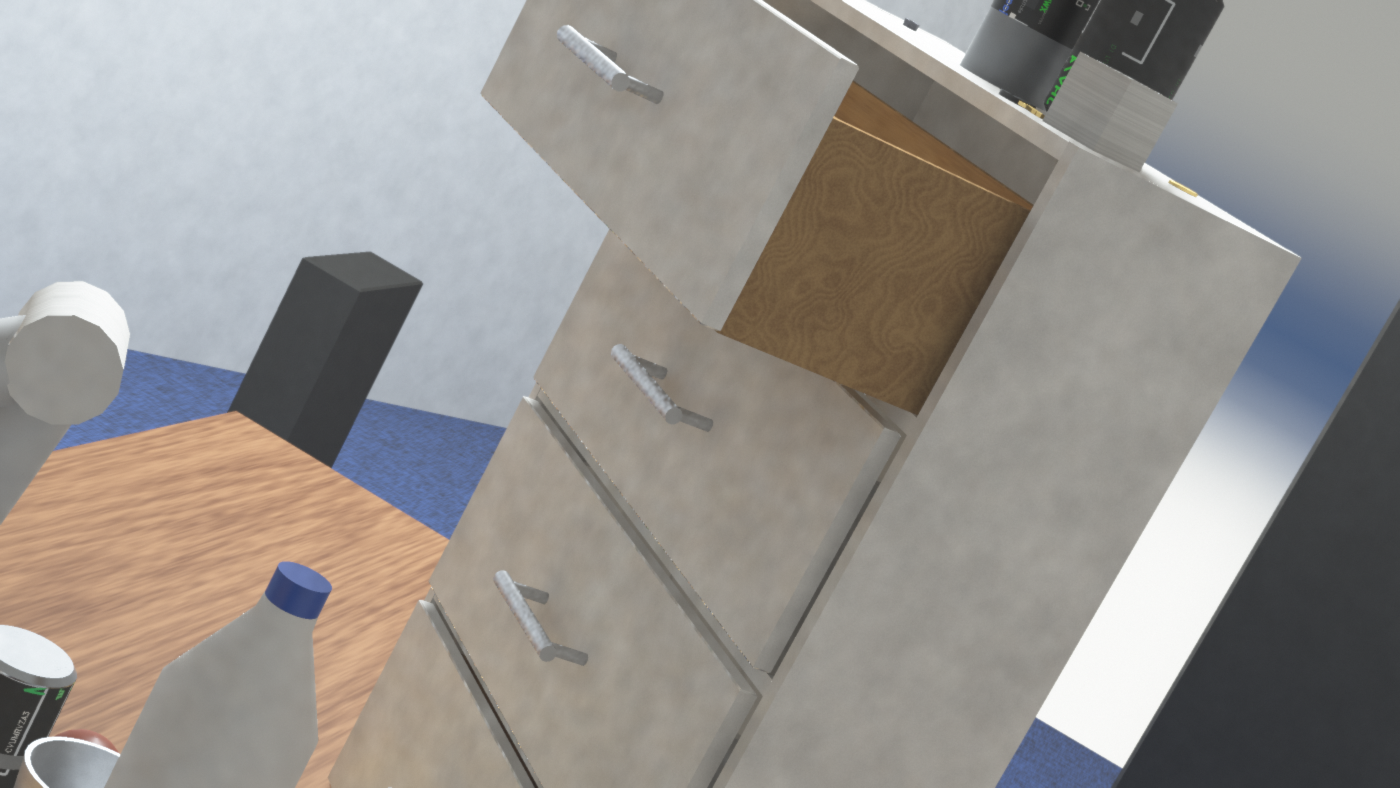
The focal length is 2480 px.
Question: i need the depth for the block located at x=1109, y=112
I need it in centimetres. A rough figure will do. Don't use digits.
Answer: one hundred thirty-three centimetres

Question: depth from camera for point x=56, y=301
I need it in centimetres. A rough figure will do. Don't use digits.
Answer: one hundred twenty-one centimetres

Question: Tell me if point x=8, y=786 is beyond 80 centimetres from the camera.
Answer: yes

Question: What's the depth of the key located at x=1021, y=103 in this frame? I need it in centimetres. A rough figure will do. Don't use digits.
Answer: one hundred forty centimetres

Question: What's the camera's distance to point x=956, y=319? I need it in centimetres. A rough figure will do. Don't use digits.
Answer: one hundred thirty-two centimetres

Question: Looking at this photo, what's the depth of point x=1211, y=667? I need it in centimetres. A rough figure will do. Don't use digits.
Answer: four hundred thirty-three centimetres

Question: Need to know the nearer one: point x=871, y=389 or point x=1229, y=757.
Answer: point x=871, y=389

